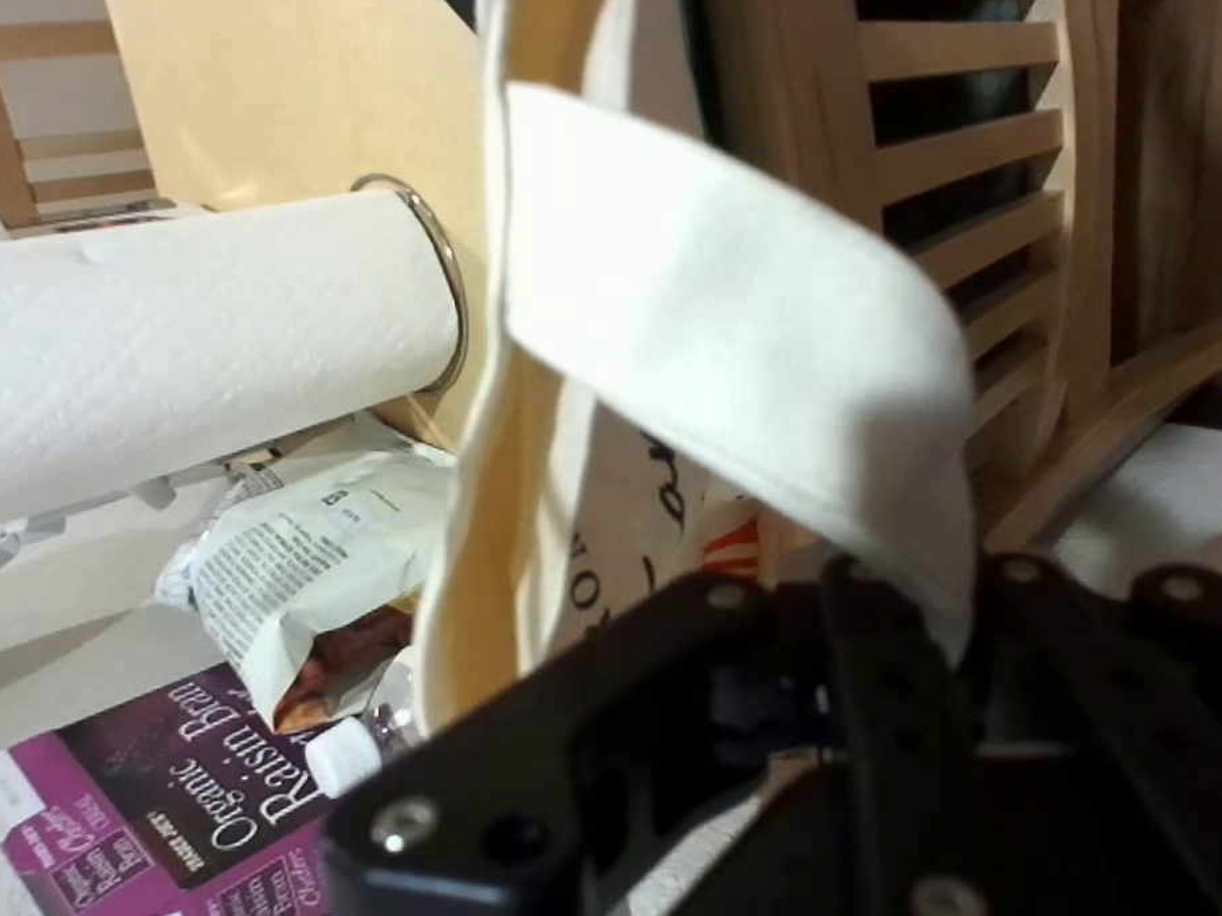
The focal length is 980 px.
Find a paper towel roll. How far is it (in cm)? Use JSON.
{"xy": [87, 360], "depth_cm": 48.2}
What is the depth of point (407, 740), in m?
0.487
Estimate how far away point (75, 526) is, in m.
1.021
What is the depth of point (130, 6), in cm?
83.9
